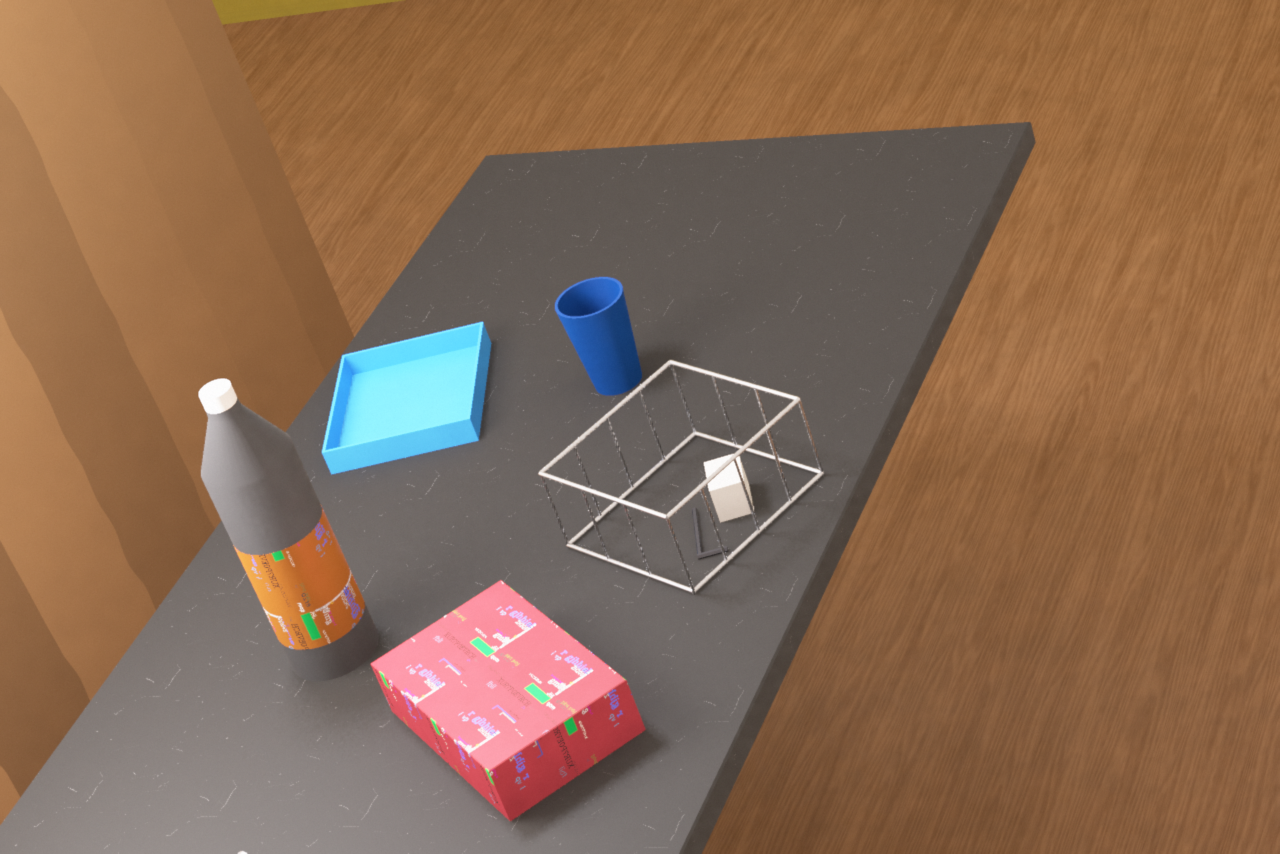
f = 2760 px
- the depth at the tray at (x=408, y=398)? Roughly is fine. Spell it out.
- two hundred ninety-five centimetres
- From where this photo was taken, how far away is the spot at pixel (x=476, y=838)? Roughly is fine. Spell it out.
- two hundred thirty-four centimetres
- Of the two, the cup at (x=601, y=333) and the spot at pixel (x=485, y=769), which is closest to the camera?
- the spot at pixel (x=485, y=769)
- Calculate the distance from the cup at (x=601, y=333) to the bottle at (x=284, y=539). Roughly is fine. Spell it out.
- forty-five centimetres
- What's the range from the camera to the hex key at (x=698, y=539)? Roughly is fine. Spell it out.
- two hundred fifty-nine centimetres
